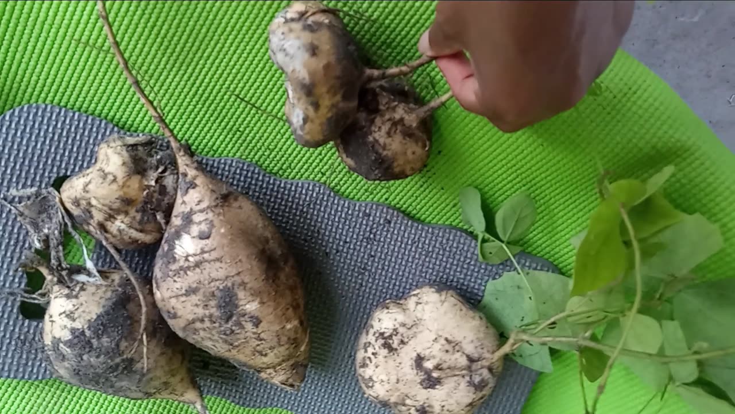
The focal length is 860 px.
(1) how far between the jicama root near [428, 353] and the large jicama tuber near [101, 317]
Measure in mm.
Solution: 190 millimetres
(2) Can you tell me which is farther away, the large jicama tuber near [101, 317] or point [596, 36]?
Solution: the large jicama tuber near [101, 317]
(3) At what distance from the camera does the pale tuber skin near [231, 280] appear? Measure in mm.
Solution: 482 millimetres
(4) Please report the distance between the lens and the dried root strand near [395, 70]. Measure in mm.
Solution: 481 millimetres
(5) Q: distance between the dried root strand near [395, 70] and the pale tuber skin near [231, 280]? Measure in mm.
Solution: 148 millimetres
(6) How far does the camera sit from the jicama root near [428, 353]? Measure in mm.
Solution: 507 millimetres
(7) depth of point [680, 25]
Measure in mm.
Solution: 584 millimetres
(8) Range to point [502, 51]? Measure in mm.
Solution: 380 millimetres
